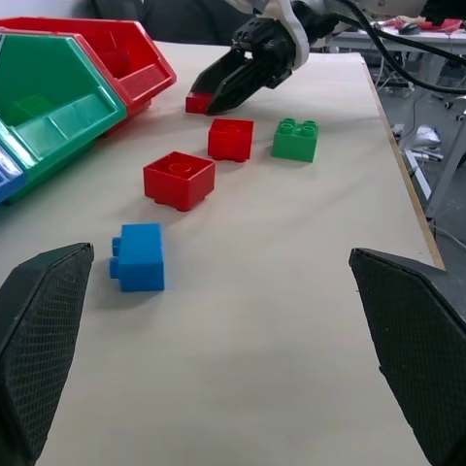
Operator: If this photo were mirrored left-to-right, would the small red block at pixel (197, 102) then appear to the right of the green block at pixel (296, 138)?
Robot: Yes.
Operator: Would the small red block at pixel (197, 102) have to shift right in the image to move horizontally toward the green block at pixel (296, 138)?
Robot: Yes.
